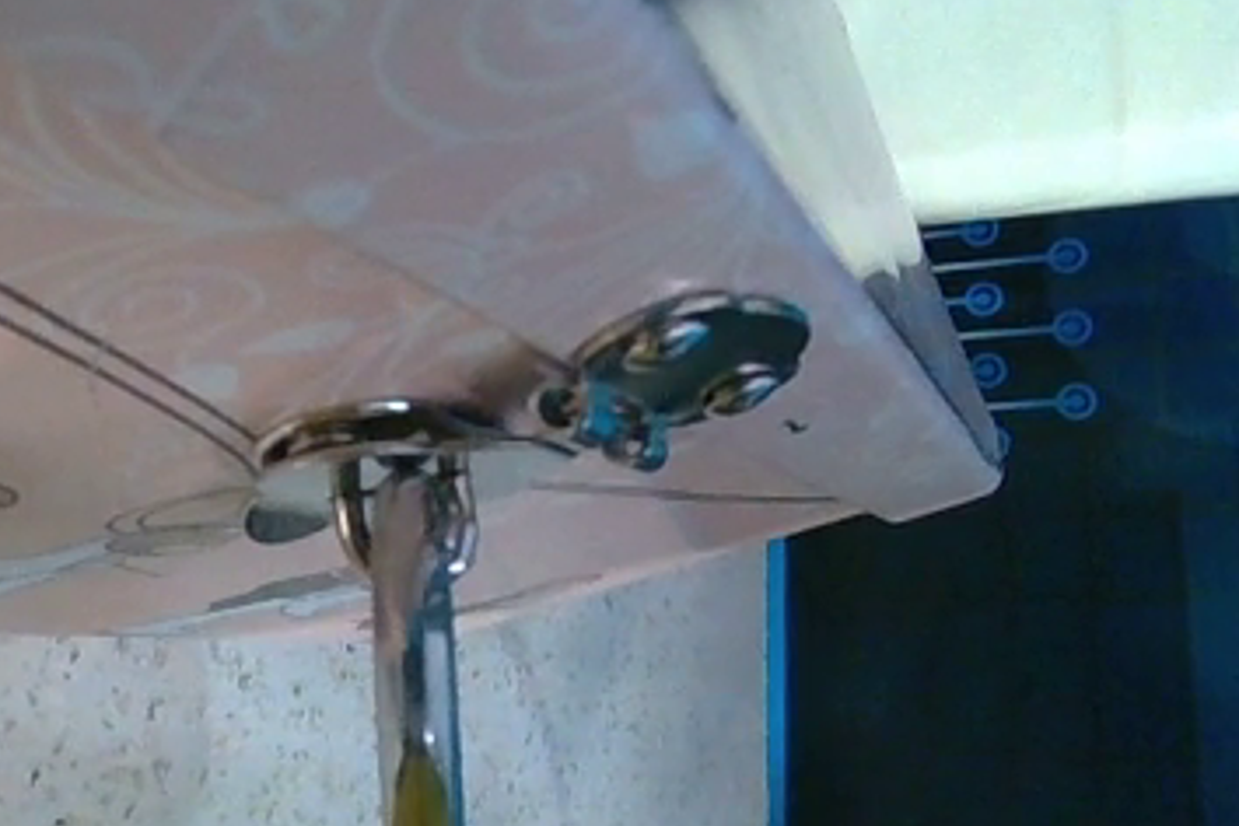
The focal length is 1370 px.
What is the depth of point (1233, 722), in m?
0.572
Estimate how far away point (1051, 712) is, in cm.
60.5
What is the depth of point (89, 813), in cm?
20.4
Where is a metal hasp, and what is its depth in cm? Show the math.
Position in the image: (701, 355)
Endpoints: (565, 440), (785, 302)
Apparent span = √((785 - 565)² + (440 - 302)²) = 260 px
Actual span ≈ 1.4 cm
Depth = focal length × actual span / apparent span = 1370 × 1.4 / 260 = 7.4 cm
